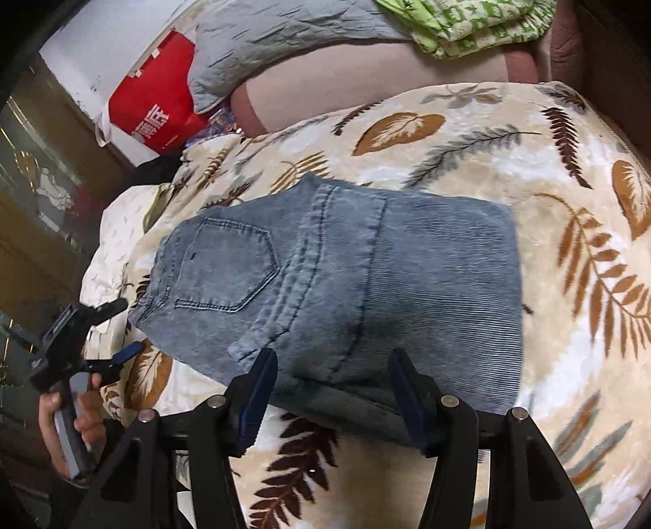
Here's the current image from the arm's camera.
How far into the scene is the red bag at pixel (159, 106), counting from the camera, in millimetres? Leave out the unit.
447
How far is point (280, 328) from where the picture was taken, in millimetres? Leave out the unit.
197
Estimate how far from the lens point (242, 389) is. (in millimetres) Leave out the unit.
85
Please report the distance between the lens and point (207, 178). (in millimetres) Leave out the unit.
508
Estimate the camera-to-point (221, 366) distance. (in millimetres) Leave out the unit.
191
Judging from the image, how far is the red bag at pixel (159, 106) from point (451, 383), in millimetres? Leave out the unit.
853
